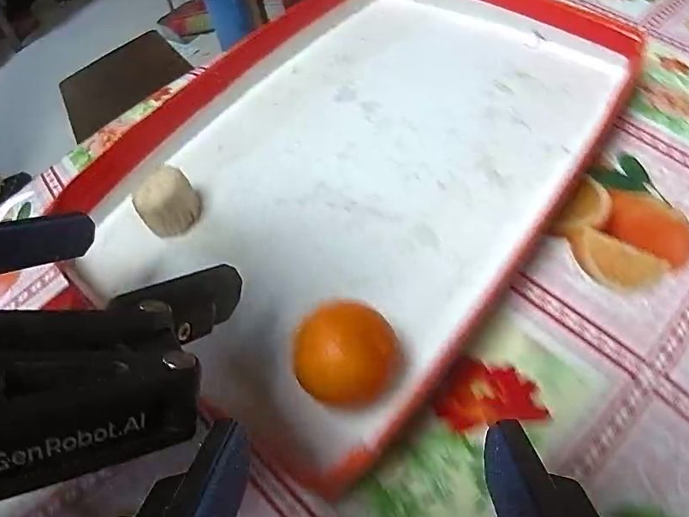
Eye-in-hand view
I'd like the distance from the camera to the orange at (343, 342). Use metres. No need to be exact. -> Approximately 0.16 m.
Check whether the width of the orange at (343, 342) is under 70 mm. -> Yes.
